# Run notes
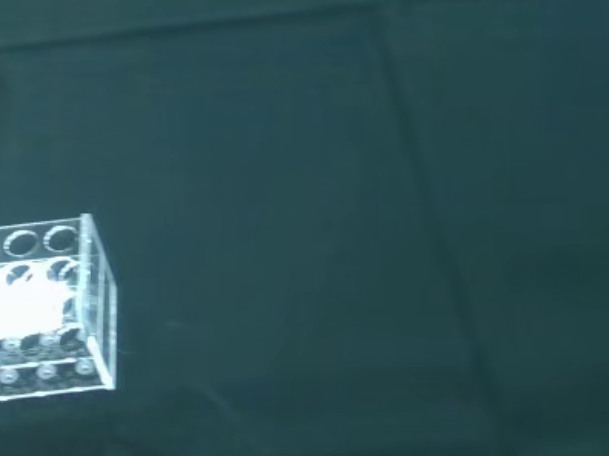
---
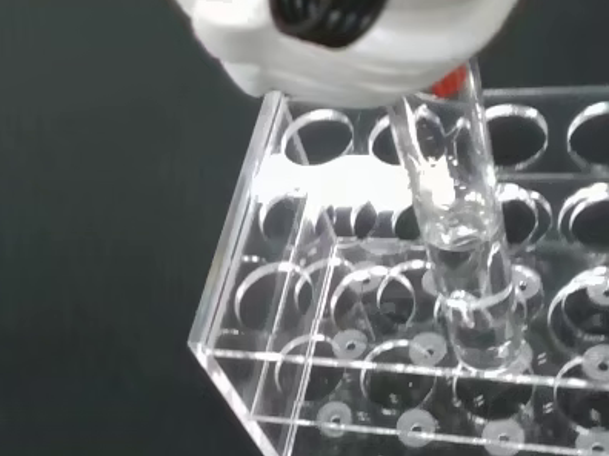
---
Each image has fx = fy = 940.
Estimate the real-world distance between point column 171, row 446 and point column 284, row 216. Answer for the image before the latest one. About 7.5 in apart.
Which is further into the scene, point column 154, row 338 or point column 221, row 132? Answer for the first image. point column 221, row 132
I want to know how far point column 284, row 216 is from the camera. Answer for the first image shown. About 26.0 in.
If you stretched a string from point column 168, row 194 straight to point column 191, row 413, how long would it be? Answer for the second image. About 3.8 in apart.
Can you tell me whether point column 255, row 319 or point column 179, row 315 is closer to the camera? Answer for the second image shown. Point column 255, row 319.
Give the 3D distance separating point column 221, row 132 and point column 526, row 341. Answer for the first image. I get 11.0 in.
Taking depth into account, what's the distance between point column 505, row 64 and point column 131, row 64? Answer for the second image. Roughly 6.2 in in a straight line.
